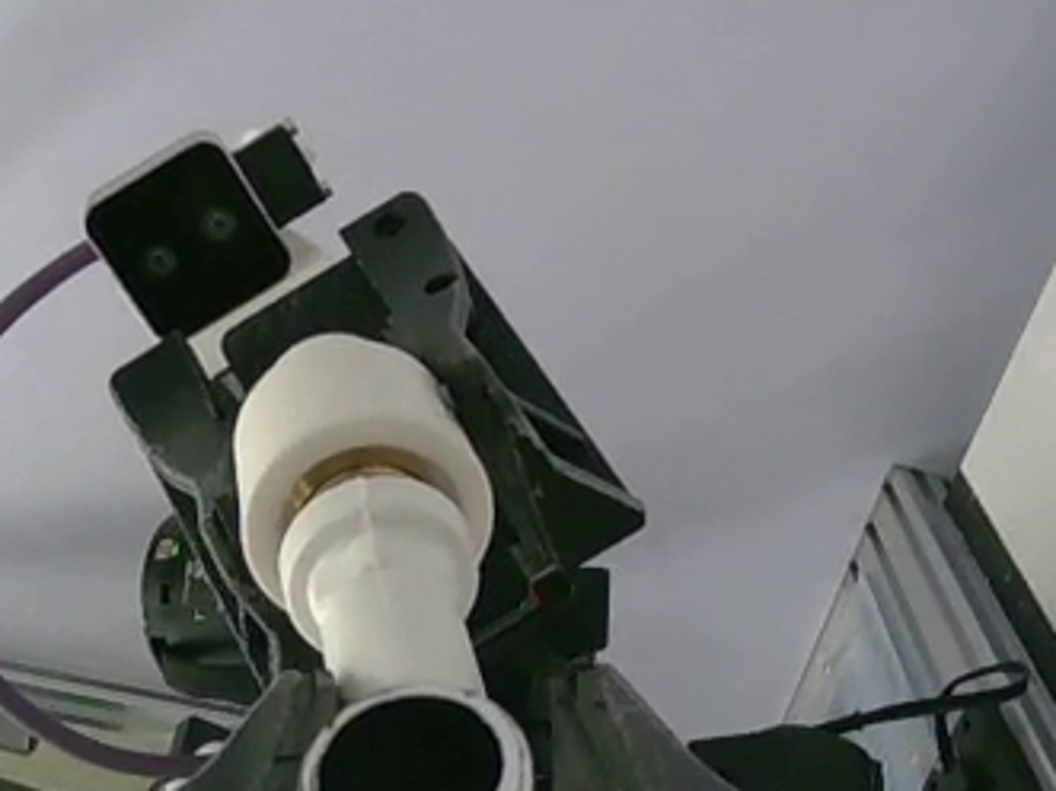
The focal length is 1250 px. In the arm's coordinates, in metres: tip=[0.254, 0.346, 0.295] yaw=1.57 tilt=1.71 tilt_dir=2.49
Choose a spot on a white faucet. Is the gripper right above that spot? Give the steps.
White faucet: pixel (397, 591)
Spot straight below the gripper: right of the image
Offset right in the image: about 0.013 m, after correcting for the viewing angle (in raw pixels, the point is left of the landing spot)
Offset up in the image: about -0.014 m
Image right, in the arm's axes = (cos(yaw), sin(yaw)) = (cos(1.57), sin(1.57)) = (0.001, 1.000)
Image up, in the arm's axes = (-sin(yaw), cos(yaw)) = (-1.000, 0.001)
Move = offset right * image right + offset up * image up = 0.013 * (0.001, 1.000) + (-0.014) * (-1.000, 0.001) = (0.014, 0.013) m
Goal = tip + move = (0.254, 0.346) + (0.014, 0.013) = (0.268, 0.359) m
Distance to move = sqrt(0.014^2 + 0.013^2) = 0.019 m
Lined up (within 0.02 m)? 0.019 < 0.02, so yes
